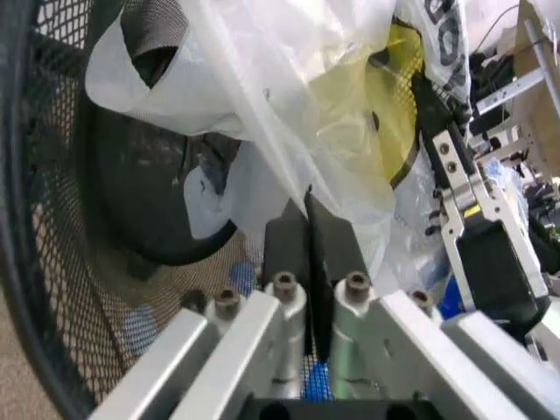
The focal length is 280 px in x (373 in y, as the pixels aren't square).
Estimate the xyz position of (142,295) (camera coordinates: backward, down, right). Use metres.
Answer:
(-0.434, 0.097, -0.209)

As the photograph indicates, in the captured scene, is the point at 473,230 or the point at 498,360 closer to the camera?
the point at 498,360

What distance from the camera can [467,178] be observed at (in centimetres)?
17.5

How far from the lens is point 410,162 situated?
19.6 cm

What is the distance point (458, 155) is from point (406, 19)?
0.072m

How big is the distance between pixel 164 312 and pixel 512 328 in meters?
0.436

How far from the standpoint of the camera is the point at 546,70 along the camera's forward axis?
3.844 ft

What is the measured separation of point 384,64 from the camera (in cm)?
19.5

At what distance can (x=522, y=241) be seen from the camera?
151 mm

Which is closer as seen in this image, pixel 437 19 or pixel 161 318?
pixel 437 19

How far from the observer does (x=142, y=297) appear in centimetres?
43.3

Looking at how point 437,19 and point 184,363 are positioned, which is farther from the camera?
point 437,19

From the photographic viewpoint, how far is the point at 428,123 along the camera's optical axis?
0.615 feet

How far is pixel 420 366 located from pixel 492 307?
12.9cm

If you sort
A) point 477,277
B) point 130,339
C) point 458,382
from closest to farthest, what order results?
point 458,382 → point 477,277 → point 130,339

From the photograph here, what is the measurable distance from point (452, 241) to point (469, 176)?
3.3cm

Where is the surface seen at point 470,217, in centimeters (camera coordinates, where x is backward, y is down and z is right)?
(-16.9, 0.3, 11.5)

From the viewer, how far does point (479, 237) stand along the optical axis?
16.3 cm

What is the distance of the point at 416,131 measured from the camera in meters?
0.194

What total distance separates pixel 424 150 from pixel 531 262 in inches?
3.01

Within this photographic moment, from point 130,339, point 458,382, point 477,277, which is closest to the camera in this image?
point 458,382

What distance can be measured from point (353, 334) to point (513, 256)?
124 mm

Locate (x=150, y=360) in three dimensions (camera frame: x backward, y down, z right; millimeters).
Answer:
(-65, 26, -29)
